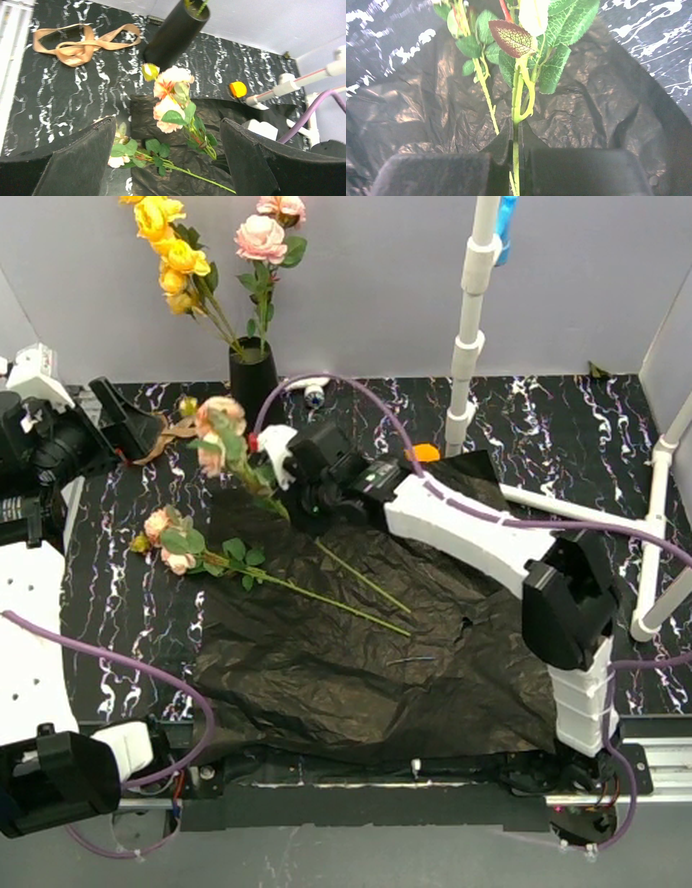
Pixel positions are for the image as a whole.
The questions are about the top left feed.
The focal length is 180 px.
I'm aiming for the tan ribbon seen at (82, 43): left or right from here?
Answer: Left.
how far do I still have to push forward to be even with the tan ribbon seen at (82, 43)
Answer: 12.4 inches.
